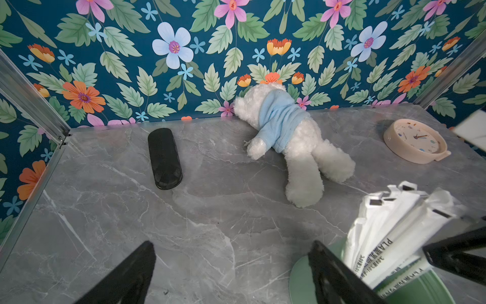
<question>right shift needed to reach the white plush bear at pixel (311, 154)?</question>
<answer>yep</answer>
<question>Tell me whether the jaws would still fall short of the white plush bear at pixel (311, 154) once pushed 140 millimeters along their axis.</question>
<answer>yep</answer>
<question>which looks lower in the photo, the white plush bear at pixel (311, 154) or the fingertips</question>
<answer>the fingertips</answer>
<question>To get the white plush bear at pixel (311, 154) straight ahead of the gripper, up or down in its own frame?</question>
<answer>down</answer>
